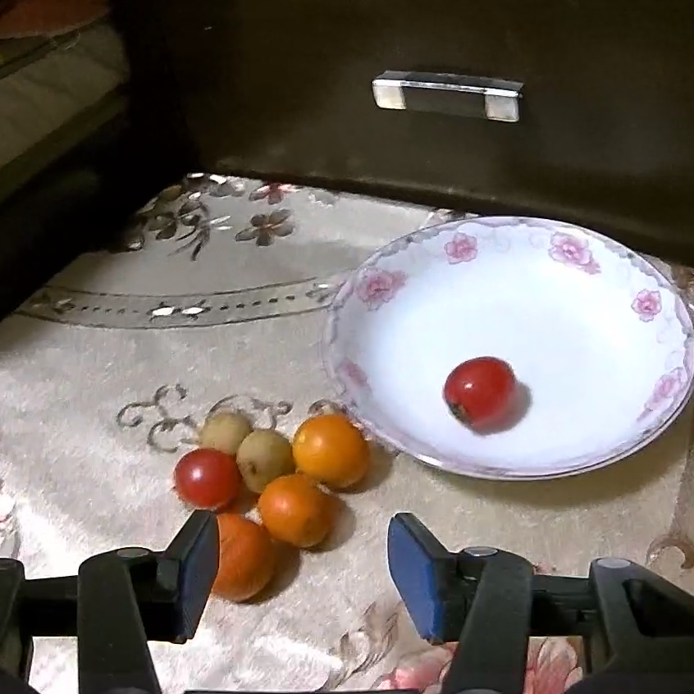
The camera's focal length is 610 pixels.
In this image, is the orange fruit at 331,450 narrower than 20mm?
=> Nope.
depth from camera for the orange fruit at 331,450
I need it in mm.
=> 255
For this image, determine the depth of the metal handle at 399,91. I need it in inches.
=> 13.3
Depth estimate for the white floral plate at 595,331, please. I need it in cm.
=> 29.5
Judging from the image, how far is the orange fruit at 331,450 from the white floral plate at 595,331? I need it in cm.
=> 15.7
